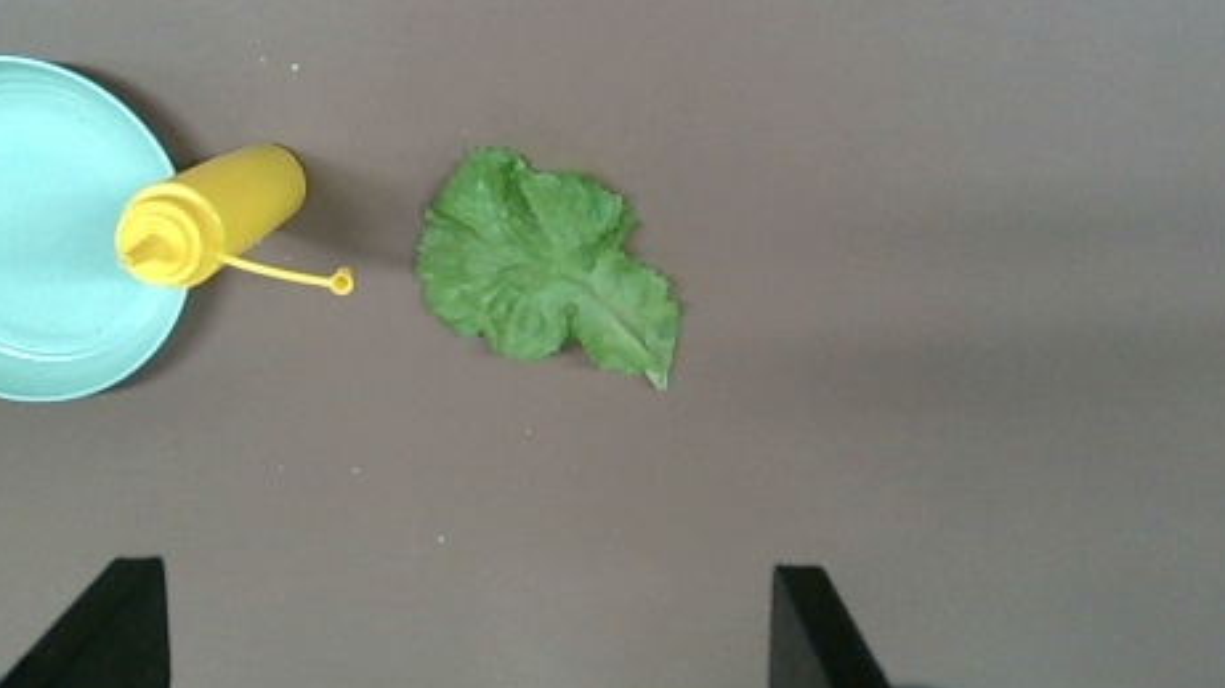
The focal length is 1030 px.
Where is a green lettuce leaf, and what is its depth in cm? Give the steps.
Position in the image: (524, 264)
Opposite edges: (424, 235), (668, 289)
Size in pixels = √((668 − 424)² + (289 − 235)²) = 250 px
Real size ≈ 14.0 cm
Distance from the camera = focal length × real size / size in pixels = 1030 × 14.0 / 250 = 57.7 cm
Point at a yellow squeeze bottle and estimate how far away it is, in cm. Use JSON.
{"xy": [187, 229], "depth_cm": 43.5}
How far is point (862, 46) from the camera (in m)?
0.553
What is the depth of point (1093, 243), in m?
0.570
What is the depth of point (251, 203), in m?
0.489
